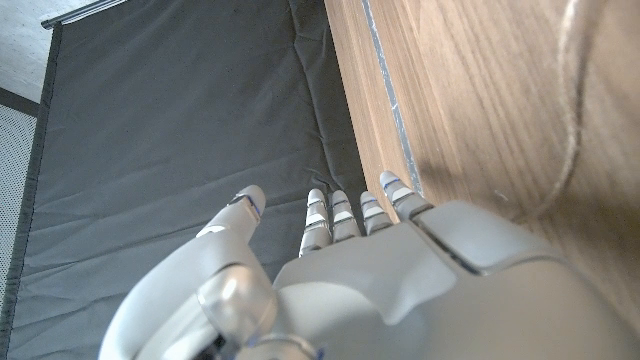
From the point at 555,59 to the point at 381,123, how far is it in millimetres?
227

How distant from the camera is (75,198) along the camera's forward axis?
555 millimetres

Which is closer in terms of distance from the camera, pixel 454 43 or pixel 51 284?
pixel 454 43

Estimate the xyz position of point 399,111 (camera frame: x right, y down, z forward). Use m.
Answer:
(0.089, -0.072, 0.235)

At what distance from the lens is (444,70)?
0.481 feet

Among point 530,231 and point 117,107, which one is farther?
point 117,107

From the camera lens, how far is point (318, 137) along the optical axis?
1.693 ft

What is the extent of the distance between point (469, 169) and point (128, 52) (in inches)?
36.07

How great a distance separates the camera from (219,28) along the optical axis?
642mm

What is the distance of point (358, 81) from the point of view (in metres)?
0.387

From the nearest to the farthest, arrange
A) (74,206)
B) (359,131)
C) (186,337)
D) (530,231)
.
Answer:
(186,337), (530,231), (359,131), (74,206)

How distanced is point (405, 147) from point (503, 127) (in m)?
0.127

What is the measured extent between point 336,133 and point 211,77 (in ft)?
1.231

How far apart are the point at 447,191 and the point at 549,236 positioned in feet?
0.254

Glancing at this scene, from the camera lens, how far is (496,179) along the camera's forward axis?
120 millimetres

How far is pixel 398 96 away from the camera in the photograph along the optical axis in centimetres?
23.0

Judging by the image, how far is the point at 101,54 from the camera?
26.85 inches

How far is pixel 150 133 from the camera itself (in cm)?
57.8

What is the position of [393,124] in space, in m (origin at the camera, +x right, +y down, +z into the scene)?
(0.091, -0.066, 0.259)

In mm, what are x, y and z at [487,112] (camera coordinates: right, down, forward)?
(91, -36, 118)

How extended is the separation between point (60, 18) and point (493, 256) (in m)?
1.253

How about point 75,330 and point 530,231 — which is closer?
point 530,231

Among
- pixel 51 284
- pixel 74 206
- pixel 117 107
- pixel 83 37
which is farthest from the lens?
pixel 83 37
